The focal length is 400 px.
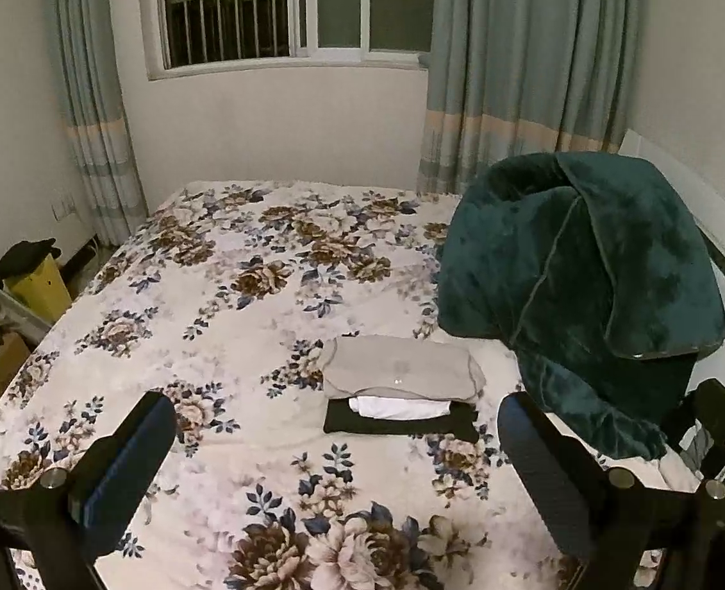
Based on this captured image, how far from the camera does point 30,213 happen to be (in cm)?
148.9

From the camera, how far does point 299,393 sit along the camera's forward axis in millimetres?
835

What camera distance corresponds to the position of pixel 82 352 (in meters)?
0.851

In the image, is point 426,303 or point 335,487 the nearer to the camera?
point 335,487

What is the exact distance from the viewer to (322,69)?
58.25 inches

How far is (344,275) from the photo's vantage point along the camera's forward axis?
3.739 feet

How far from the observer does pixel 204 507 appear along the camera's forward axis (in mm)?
606

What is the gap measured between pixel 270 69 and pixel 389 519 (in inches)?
66.92

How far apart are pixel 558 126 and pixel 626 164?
1.778 feet

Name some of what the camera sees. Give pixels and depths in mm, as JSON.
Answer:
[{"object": "dark green plush blanket", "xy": [583, 285], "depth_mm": 874}, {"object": "beige garment", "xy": [400, 368], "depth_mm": 781}, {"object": "bed", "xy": [217, 304], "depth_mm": 1026}, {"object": "black garment", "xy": [400, 423], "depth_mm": 761}]

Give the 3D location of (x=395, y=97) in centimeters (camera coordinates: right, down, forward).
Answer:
(14.9, -82.9, 151.2)

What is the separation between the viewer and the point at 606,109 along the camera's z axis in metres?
1.296

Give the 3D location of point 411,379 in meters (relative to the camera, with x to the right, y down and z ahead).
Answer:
(0.097, 0.166, 0.759)

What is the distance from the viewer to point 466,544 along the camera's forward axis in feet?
1.941

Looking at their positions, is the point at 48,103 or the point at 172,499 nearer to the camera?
the point at 172,499

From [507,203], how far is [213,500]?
1057mm

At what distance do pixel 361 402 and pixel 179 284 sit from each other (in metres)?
0.678

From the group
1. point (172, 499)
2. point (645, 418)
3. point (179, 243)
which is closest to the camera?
point (172, 499)
